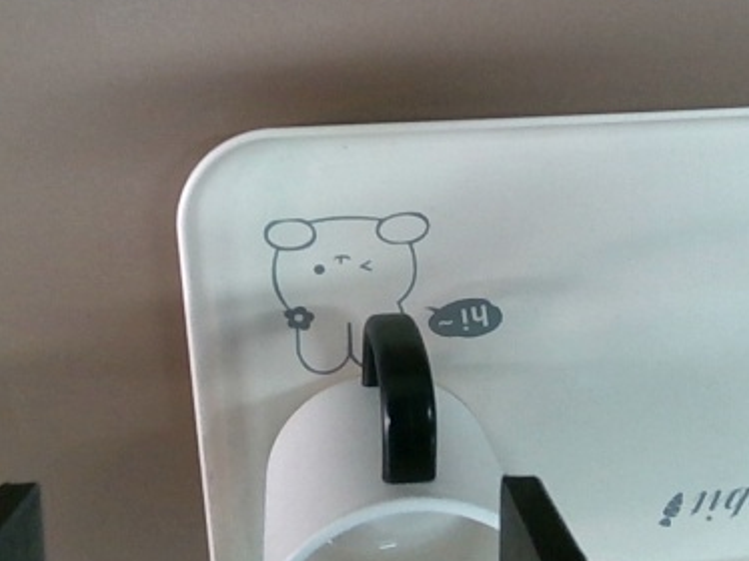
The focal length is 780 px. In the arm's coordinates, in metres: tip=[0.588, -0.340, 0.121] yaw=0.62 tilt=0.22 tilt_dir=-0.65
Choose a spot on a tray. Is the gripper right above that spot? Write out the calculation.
Tray: pixel (719, 255)
Going straight down, the gripper lands at: (273, 274)
Offset right in the image ~ 0.170 m
Offset up in the image ~ -0.001 m
Image right, in the arm's axes = (cos(yaw), sin(yaw)) = (cos(0.62), sin(0.62)) = (0.814, 0.581)
Image up, in the arm's axes = (-sin(yaw), cos(yaw)) = (-0.581, 0.814)
Move = offset right * image right + offset up * image up = 0.170 * (0.814, 0.581) + (-0.001) * (-0.581, 0.814) = (0.139, 0.098) m
New position = tip + move = (0.588, -0.340) + (0.139, 0.098) = (0.727, -0.242) m
Length of the move = sqrt(0.139**2 + 0.098**2) = 0.170 m
Lined up (within 0.02 m)? 0.170 >= 0.02, so no
